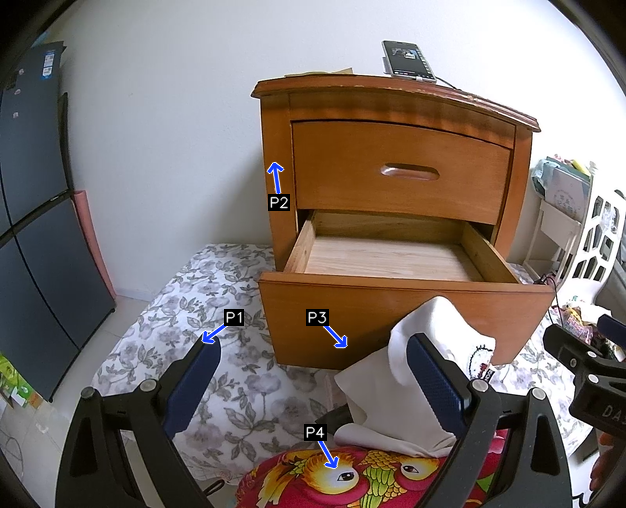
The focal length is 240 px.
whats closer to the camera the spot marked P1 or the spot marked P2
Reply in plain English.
For the spot marked P1 versus the spot marked P2, closer to the camera is the spot marked P1.

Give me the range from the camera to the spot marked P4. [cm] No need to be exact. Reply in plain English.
Relative to the camera, the spot marked P4 sits at a depth of 14 cm.

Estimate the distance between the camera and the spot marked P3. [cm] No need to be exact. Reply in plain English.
By my estimate, the spot marked P3 is 28 cm from the camera.

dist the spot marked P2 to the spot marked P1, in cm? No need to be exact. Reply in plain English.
From the spot marked P2 to the spot marked P1 it is 33 cm.

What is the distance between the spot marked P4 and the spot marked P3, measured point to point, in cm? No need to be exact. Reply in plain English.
The distance separating the spot marked P4 and the spot marked P3 is roughly 15 cm.

